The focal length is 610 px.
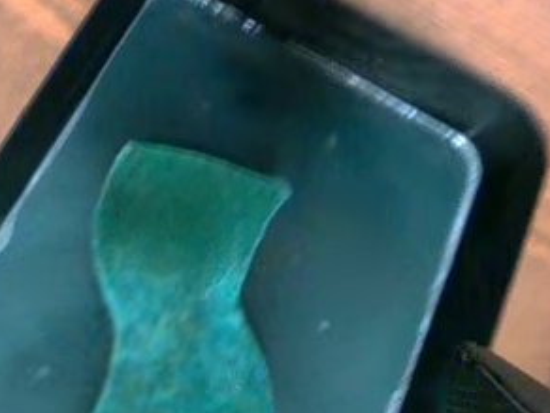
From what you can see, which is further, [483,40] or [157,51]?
[483,40]

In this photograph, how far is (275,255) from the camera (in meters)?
0.26

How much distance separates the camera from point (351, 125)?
27.6cm

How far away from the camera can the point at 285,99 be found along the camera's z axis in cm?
26.9

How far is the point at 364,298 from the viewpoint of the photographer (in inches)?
10.33

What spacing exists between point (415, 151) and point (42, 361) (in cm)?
17.9

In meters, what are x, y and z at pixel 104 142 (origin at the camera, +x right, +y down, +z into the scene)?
(-0.070, -0.026, 0.242)

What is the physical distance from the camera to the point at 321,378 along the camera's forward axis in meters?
0.25

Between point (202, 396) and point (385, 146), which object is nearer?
point (202, 396)

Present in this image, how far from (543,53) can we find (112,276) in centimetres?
24.1

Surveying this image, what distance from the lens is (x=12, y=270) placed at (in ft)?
0.73

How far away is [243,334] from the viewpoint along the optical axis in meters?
0.22

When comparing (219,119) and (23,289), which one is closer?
(23,289)

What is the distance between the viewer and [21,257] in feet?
0.74

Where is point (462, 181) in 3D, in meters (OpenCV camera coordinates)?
(0.083, -0.012, 0.286)

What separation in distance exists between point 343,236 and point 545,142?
0.286ft

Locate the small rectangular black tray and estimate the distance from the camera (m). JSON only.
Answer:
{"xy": [488, 197], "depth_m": 0.277}

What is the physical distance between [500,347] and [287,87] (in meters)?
0.14

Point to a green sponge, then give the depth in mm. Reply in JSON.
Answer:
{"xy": [177, 315], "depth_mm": 210}
